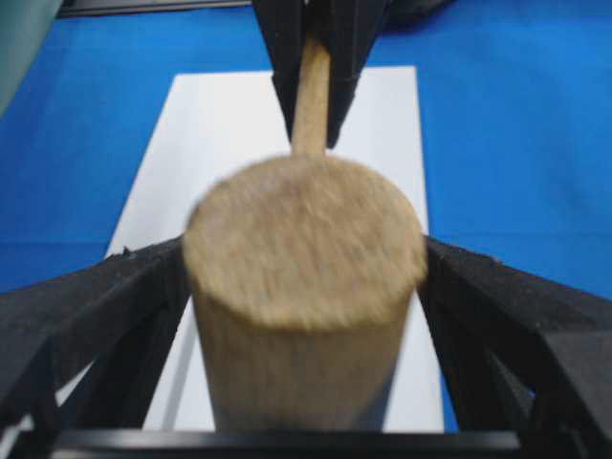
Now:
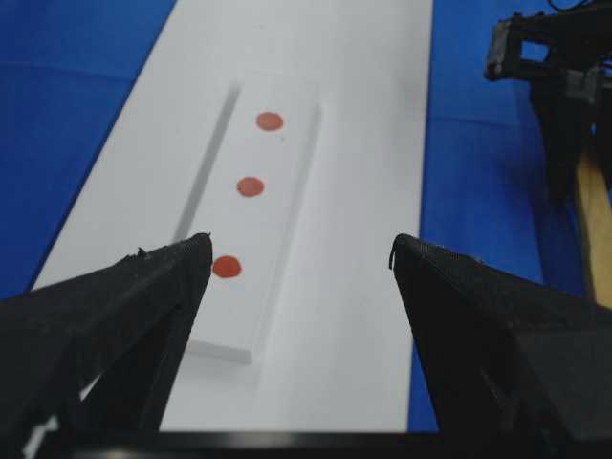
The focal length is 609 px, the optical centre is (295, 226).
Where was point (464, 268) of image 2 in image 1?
on the gripper
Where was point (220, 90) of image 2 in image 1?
hidden
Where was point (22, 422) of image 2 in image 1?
on the gripper
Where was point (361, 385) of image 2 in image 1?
out of view
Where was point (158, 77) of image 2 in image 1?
[133, 238]
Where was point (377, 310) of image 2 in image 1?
out of view
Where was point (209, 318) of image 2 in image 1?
out of view
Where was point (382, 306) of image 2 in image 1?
out of view
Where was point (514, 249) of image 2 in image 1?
hidden
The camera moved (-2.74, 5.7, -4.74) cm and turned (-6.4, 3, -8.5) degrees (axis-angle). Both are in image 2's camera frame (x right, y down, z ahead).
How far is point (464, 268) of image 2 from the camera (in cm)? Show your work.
Same point in image 1: it moves with the camera, so can't triangulate
Estimated depth ≈ 12.8 cm
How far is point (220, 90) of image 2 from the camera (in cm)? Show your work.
Same point in image 1: hidden, so can't triangulate
Estimated depth ≈ 46.4 cm
